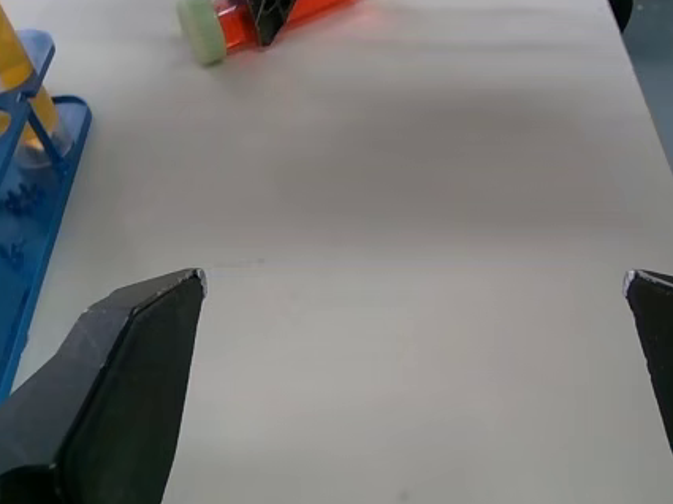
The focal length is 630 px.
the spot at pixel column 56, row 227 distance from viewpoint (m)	0.278
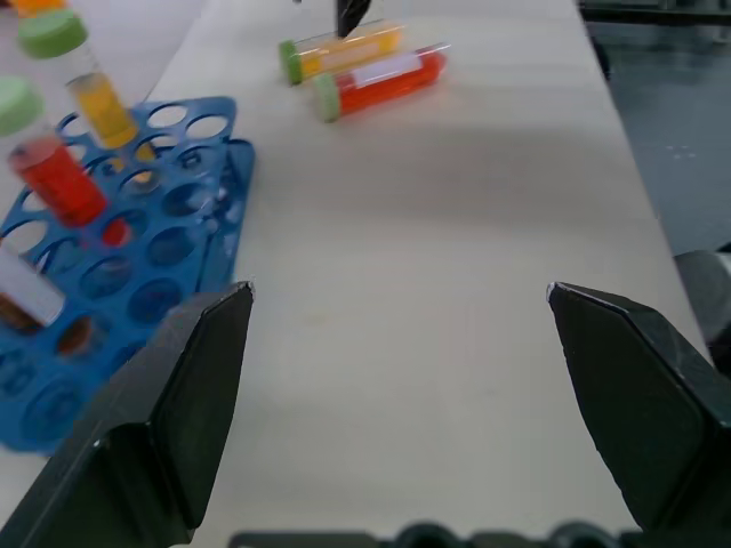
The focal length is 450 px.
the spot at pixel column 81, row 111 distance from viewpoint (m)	0.275
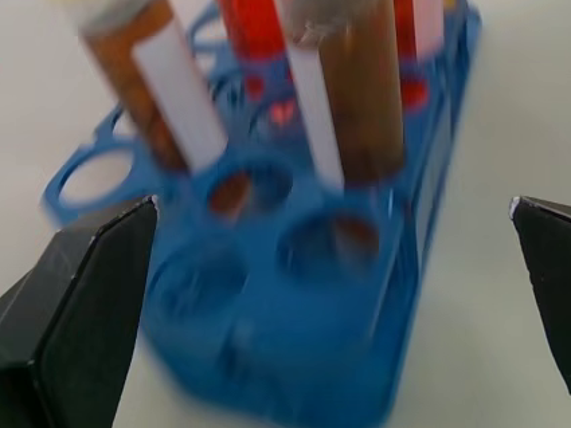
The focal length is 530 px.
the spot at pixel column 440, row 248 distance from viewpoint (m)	0.195
